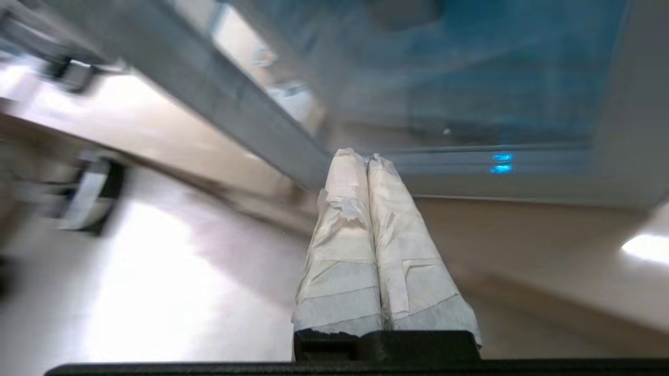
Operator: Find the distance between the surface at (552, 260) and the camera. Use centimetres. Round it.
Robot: 33 centimetres.
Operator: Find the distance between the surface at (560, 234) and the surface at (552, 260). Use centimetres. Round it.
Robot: 3 centimetres.
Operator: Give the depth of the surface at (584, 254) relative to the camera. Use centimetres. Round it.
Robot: 32 centimetres.
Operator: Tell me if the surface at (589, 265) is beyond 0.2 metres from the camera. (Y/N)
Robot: Y.
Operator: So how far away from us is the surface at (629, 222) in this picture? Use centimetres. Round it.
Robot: 31 centimetres.
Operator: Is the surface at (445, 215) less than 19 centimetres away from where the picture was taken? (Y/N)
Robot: N.
